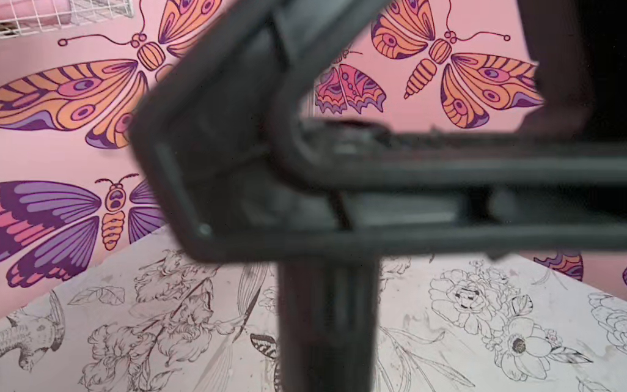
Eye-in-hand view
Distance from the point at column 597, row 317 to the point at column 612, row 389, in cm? roughly 10.6 cm
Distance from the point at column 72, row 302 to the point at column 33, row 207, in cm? roughly 11.7 cm
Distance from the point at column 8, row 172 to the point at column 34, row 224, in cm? roughly 6.8 cm
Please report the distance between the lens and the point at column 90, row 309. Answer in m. roughly 0.507 m
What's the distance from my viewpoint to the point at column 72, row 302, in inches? roughly 20.2 in
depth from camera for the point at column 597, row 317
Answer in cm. roughly 52.6 cm
